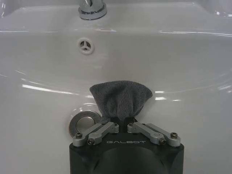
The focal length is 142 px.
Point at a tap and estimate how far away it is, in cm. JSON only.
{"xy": [92, 8], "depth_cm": 22.6}
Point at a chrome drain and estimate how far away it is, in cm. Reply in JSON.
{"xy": [82, 120], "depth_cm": 26.2}
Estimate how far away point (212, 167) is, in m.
0.196
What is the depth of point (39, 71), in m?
0.277
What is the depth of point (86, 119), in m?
0.263
